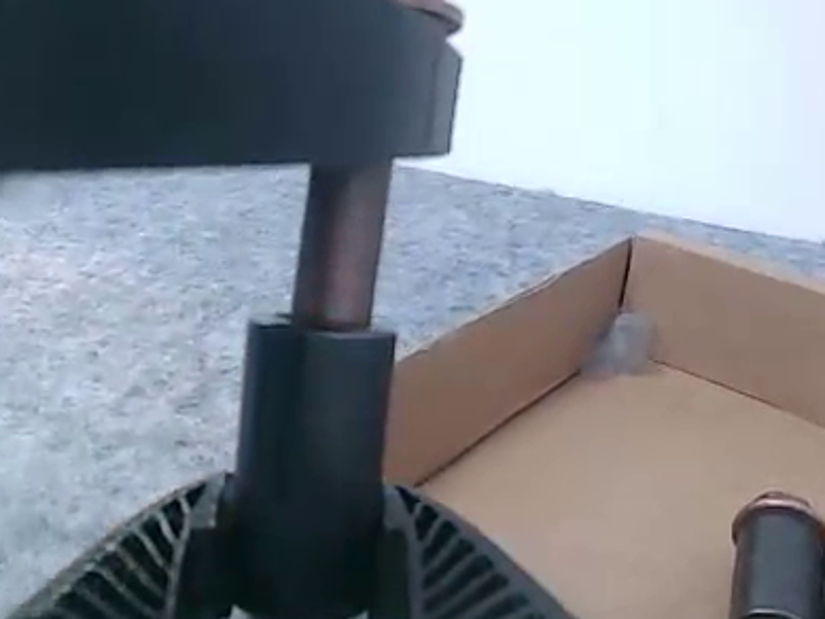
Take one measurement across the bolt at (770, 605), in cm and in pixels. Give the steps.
Real size ~ 1.9 cm
Endpoints: (730, 602), (823, 610)
Apparent size = sqrt((823 - 730)**2 + (610 - 602)**2) = 93 px
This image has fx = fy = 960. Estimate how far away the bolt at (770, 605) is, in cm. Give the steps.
Depth = focal length * real size / apparent size = 960 * 1.9 / 93 = 19.6 cm
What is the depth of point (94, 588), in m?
0.102
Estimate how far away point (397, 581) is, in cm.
11.3
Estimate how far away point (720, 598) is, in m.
0.230
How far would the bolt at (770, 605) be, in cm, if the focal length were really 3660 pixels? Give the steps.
Depth = focal length * real size / apparent size = 3660 * 1.9 / 93 = 74.8 cm
